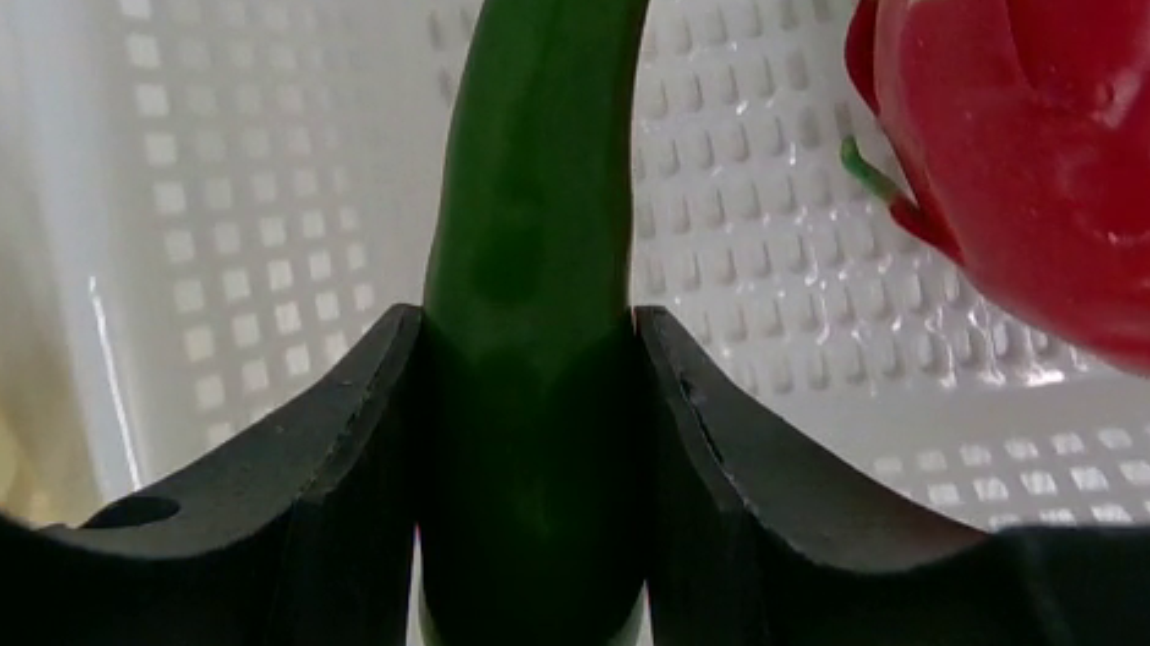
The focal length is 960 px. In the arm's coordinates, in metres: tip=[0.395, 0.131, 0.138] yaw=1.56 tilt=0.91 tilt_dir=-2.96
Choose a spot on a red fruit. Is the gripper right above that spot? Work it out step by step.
Red fruit: at (1097, 91)
Spot straight below the gripper: (533, 326)
Error right in the picture ~ 0.088 m
Error up in the picture ~ 0.038 m
Picture right, in the arm's axes = (cos(yaw), sin(yaw)) = (cos(1.56), sin(1.56)) = (0.011, 1.000)
Picture up, in the arm's axes = (-sin(yaw), cos(yaw)) = (-1.000, 0.011)
Move = error right * picture right + error up * picture up = 0.088 * (0.011, 1.000) + 0.038 * (-1.000, 0.011) = (-0.037, 0.088) m
New position = tip + move = (0.395, 0.131) + (-0.037, 0.088) = (0.358, 0.219) m
Distance to move = sqrt((-0.037)**2 + 0.088**2) = 0.095 m
Lined up (within 0.02 m)? 0.095 >= 0.02, so no
